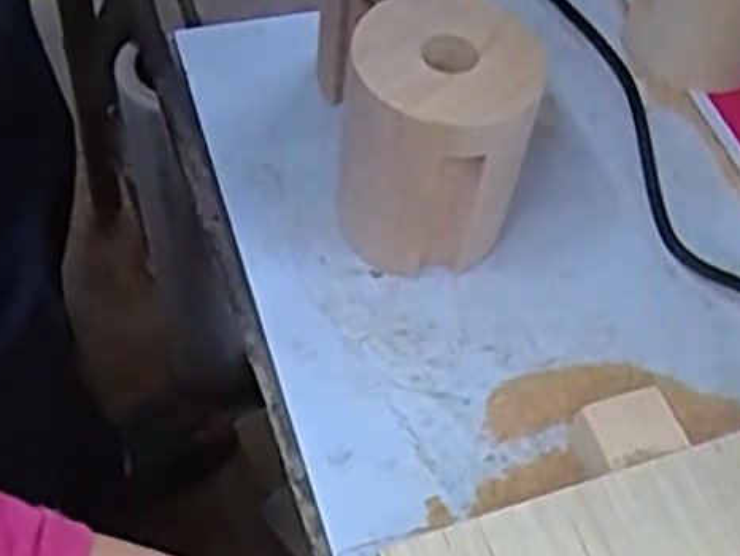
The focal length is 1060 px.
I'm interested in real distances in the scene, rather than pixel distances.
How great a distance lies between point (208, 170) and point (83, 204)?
87.5 centimetres

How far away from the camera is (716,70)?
1.847 feet

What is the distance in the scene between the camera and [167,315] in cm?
120.3

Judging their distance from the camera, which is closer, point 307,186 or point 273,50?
point 307,186

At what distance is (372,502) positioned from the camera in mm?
415

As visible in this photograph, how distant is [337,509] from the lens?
41.2 centimetres

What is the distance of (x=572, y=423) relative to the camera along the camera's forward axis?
0.437 m

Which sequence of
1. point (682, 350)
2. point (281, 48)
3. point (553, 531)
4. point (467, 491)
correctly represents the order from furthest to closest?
point (281, 48) > point (682, 350) > point (467, 491) > point (553, 531)

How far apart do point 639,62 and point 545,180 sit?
10.5cm

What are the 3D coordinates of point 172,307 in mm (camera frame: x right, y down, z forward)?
(-224, 33, 1204)

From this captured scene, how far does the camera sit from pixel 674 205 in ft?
1.710

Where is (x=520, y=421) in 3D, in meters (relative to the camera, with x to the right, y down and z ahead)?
(0.063, 0.060, 0.441)

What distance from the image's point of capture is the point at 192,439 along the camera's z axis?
1150 millimetres

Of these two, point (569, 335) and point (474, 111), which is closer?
point (474, 111)

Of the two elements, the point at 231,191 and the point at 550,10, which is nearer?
the point at 231,191

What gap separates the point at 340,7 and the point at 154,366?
77.9cm

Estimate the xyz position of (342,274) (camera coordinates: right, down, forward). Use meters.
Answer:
(-0.013, -0.002, 0.480)

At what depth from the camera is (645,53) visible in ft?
1.880

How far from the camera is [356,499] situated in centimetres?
41.5

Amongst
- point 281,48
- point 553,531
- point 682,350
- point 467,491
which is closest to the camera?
point 553,531

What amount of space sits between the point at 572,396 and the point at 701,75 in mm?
216

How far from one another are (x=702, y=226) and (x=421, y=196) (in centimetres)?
15.9

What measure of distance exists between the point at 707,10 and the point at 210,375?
0.791m
